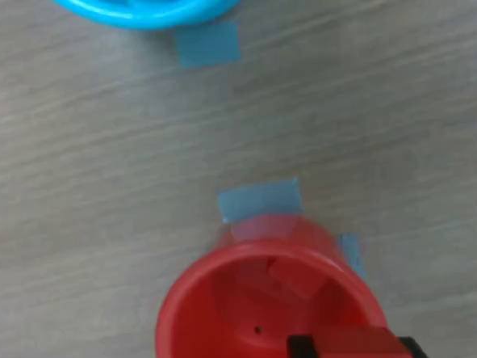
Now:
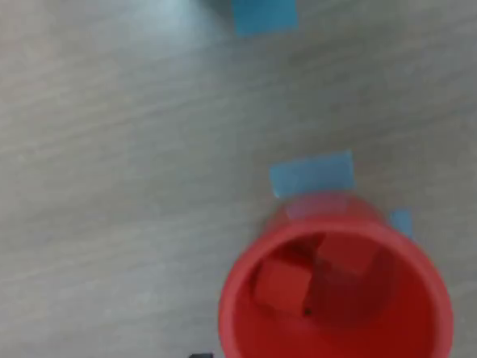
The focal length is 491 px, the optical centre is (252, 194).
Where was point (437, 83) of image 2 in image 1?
[377, 114]
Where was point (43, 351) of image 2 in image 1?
out of view
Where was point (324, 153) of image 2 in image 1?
[270, 180]
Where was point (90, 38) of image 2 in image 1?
[36, 66]
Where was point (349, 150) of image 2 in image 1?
[294, 178]
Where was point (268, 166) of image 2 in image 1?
[216, 193]
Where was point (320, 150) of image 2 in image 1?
[266, 177]
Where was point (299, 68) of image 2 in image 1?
[243, 98]
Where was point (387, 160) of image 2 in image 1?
[331, 187]
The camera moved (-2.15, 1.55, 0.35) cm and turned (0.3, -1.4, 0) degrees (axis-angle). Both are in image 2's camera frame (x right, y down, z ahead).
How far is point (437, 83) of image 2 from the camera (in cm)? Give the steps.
In image 1: (377, 114)
Lens distortion: small
Without the rotation = (377, 114) rotated by (-0.3, 1.4, 0) degrees = (390, 116)
Disparity in x = 390 − 437 = -47 px
Pixels from centre = 390 − 252 = 138 px
Depth = (focal length × move right − pixels from centre × move ahead) / disparity = (491 × (-2.15) − 138 × 0.35) / (-47) = (-1055.65 − 48.3) / (-47) = -1103.95 / (-47) = 23.5 cm
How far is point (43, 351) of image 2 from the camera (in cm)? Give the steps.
In image 1: out of view, so can't triangulate
Depth ≈ 31.2 cm
